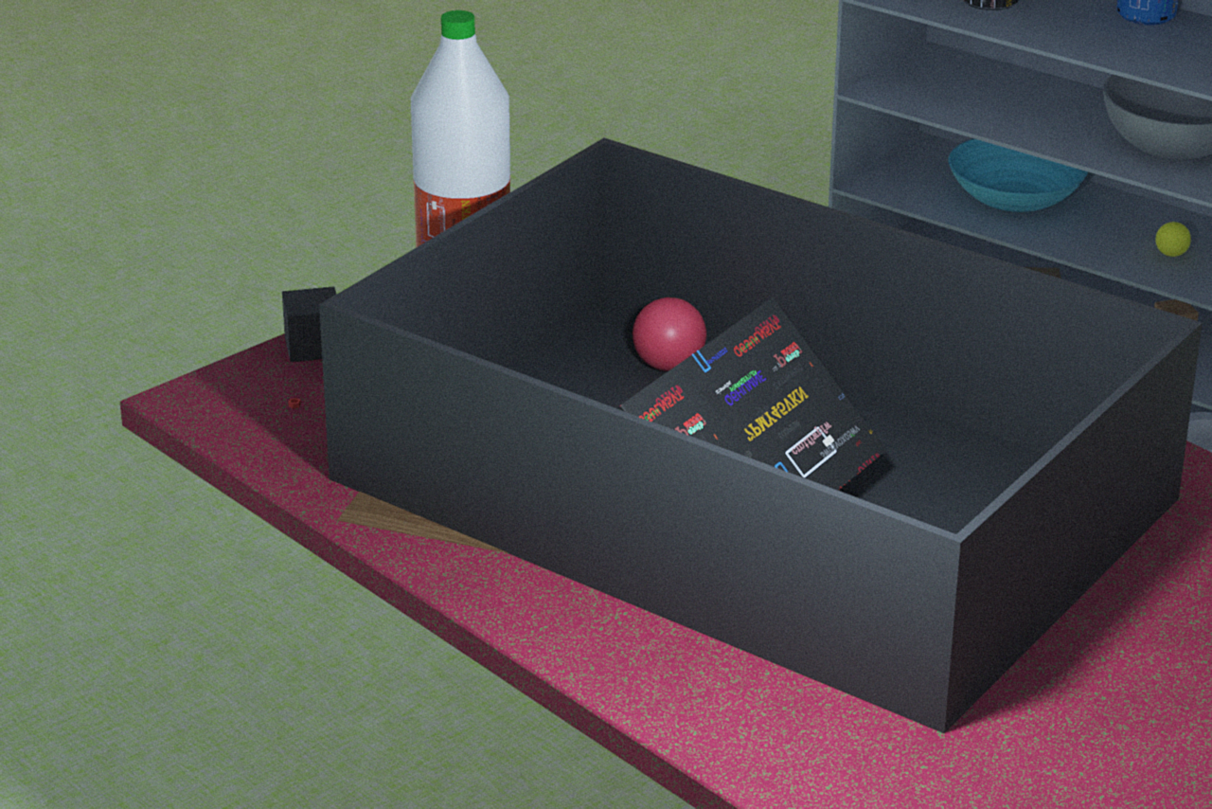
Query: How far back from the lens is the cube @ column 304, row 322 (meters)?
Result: 2.46 meters.
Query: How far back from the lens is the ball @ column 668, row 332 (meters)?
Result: 2.42 meters.
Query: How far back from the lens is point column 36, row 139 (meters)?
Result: 4.30 meters.
